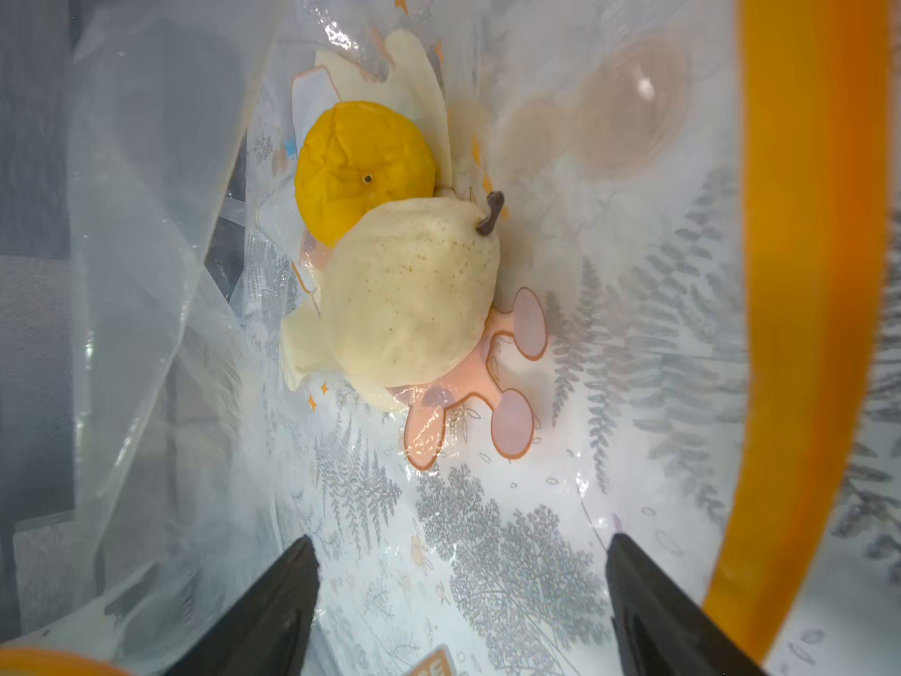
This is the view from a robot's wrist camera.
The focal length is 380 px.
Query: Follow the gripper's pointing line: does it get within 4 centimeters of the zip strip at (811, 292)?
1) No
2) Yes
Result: 1) No
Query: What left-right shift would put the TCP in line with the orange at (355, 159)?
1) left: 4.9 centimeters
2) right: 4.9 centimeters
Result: 1) left: 4.9 centimeters
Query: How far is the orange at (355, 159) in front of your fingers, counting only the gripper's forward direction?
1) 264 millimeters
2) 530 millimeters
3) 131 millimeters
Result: 3) 131 millimeters
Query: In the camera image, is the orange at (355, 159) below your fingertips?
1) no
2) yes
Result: 1) no
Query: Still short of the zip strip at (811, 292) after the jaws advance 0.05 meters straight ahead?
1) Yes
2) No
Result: 2) No
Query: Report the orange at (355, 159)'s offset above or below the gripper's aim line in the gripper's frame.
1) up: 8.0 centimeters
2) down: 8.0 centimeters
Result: 1) up: 8.0 centimeters
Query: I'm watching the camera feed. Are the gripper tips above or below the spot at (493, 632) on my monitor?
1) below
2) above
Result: 2) above
